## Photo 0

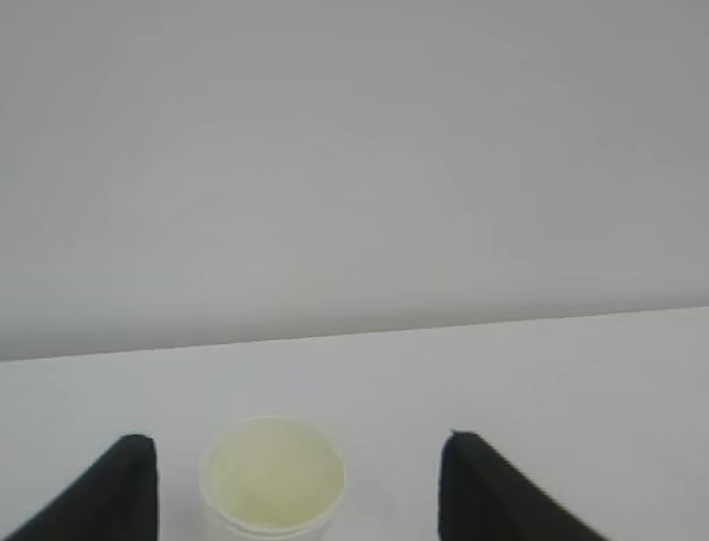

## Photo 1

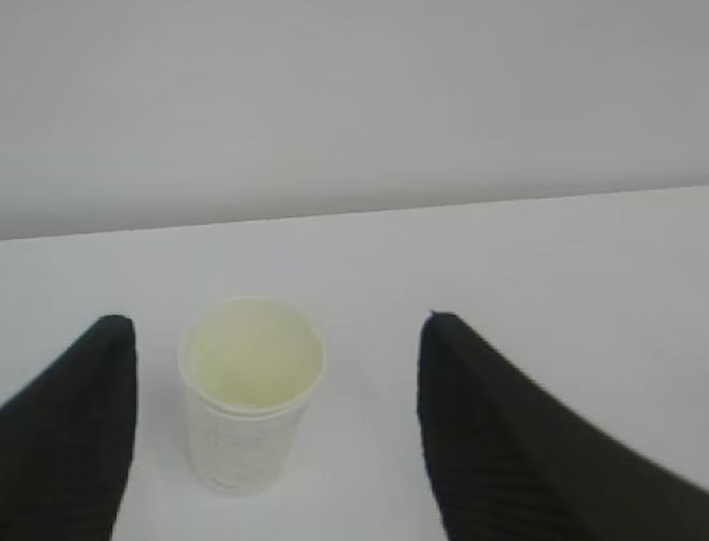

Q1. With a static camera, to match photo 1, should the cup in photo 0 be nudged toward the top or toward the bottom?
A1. Toward the top

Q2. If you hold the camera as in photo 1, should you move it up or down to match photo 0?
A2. Up

